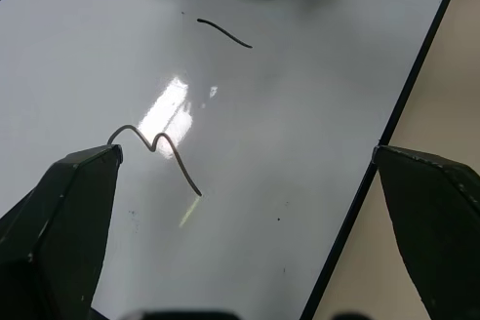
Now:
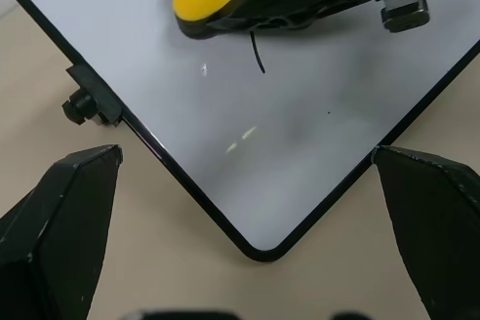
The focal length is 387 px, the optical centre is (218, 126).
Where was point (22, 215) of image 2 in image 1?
on the gripper
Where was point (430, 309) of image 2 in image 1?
on the gripper
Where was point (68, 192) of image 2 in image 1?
on the gripper
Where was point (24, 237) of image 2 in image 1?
on the gripper
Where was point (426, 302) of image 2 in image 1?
on the gripper
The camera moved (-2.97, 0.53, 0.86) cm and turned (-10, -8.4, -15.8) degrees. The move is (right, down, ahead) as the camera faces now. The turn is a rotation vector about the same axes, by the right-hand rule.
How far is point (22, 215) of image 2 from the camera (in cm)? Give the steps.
In image 1: it moves with the camera, so can't triangulate
Estimated depth ≈ 6.5 cm
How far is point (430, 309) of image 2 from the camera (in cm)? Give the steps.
In image 1: it moves with the camera, so can't triangulate
Estimated depth ≈ 7.9 cm
